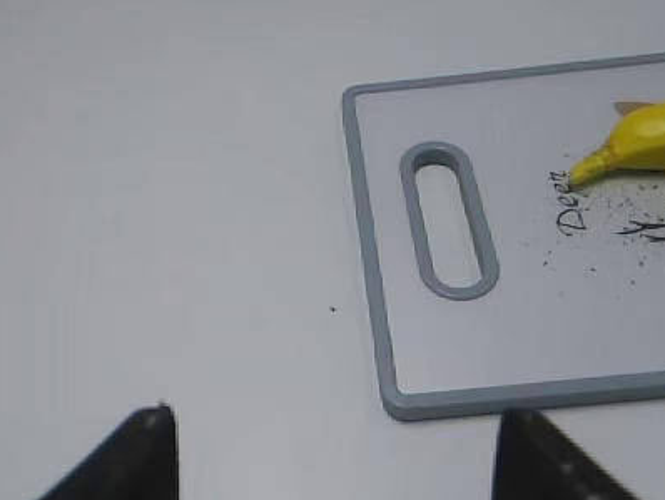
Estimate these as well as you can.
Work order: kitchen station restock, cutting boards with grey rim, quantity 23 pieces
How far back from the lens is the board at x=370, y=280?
Looks like 0.397 m.
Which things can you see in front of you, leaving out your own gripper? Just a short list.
Grey-rimmed cutting board, yellow banana-like object, white surface
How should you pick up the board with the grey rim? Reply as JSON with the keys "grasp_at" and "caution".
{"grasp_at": "the slot-shaped handle near its left edge", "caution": "keep it level so that whatever rests on it doesn't slide off"}
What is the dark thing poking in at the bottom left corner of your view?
One of your gripper's fingers
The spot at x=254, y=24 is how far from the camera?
0.534 m or so.
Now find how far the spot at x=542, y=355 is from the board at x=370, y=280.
Roughly 0.087 m in a straight line.
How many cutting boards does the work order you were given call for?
The work order calls for 23 pieces.
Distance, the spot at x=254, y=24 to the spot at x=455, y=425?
Roughly 0.305 m.
